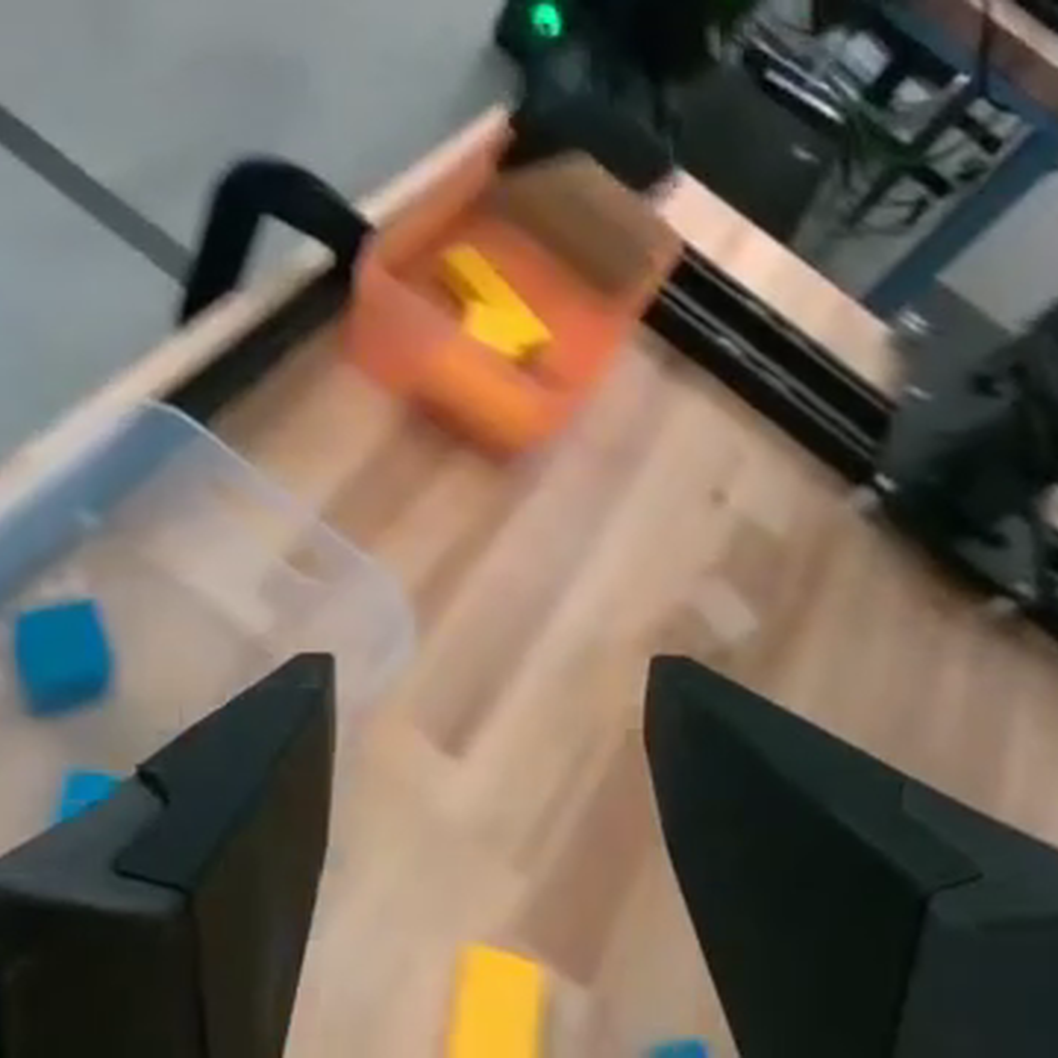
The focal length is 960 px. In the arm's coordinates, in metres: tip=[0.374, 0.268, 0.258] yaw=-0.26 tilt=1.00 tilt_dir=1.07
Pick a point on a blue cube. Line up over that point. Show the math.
Blue cube: pixel (66, 656)
Going straight down, the gripper lands at: (179, 1024)
Offset right in the picture ~ -0.060 m
Offset up in the picture ~ 0.107 m
Picture right, in the arm's axes = (cos(yaw), sin(yaw)) = (cos(-0.26), sin(-0.26)) = (0.966, -0.257)
Picture up, in the arm's axes = (-sin(yaw), cos(yaw)) = (0.257, 0.966)
Move = offset right * picture right + offset up * picture up = -0.060 * (0.966, -0.257) + 0.107 * (0.257, 0.966) = (-0.030, 0.119) m
New position = tip + move = (0.374, 0.268) + (-0.030, 0.119) = (0.344, 0.387) m
Distance to move = sqrt((-0.030)**2 + 0.119**2) = 0.123 m
Lined up before moving (within 0.02 m)? 0.123 >= 0.02, so no
